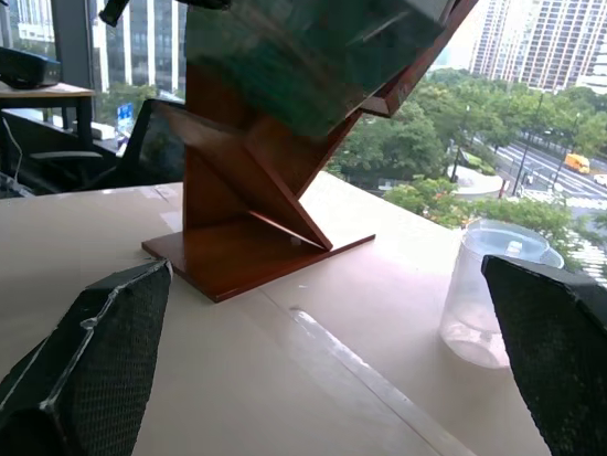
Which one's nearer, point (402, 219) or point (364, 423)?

Closer: point (364, 423)

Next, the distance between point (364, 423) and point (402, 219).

The distance is about 450 mm.

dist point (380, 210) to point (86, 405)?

Somewhere around 698 mm.

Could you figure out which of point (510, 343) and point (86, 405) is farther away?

The more distant is point (510, 343).

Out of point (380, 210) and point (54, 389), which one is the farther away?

Farther: point (380, 210)

